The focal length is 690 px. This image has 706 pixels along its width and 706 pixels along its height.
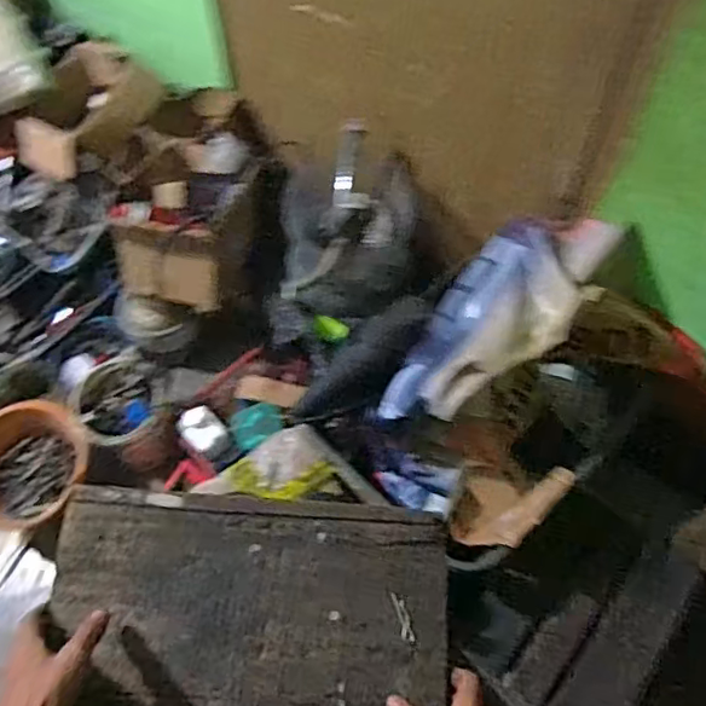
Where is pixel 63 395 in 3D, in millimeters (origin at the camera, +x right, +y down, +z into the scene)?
(-613, 91, 1454)

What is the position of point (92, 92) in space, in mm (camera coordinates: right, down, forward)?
(-622, -622, 1638)

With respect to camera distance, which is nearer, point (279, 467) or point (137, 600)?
point (137, 600)

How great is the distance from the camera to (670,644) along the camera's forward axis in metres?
1.150

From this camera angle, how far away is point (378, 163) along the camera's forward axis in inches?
52.79

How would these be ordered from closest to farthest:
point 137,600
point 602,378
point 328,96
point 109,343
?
point 137,600, point 602,378, point 328,96, point 109,343

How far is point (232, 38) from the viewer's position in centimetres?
140.3

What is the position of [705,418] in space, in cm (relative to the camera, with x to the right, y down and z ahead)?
(58.6, 11.0, 114.2)

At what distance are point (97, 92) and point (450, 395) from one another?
1167mm

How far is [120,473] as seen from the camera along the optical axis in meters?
1.366

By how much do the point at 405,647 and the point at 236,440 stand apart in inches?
35.32

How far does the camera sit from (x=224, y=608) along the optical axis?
0.607 m

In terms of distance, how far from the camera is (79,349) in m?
1.514

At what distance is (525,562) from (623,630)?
0.193 m

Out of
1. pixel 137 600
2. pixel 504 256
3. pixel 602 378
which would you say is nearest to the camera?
pixel 137 600

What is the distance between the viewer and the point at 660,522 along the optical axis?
1182 mm

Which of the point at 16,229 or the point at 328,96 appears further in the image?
the point at 16,229

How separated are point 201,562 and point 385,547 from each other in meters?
0.167

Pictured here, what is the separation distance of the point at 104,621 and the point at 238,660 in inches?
4.61

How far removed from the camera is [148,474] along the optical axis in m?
1.415

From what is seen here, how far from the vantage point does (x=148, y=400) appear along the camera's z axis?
137.2 centimetres

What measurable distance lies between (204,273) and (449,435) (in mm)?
573

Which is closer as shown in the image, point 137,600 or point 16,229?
point 137,600
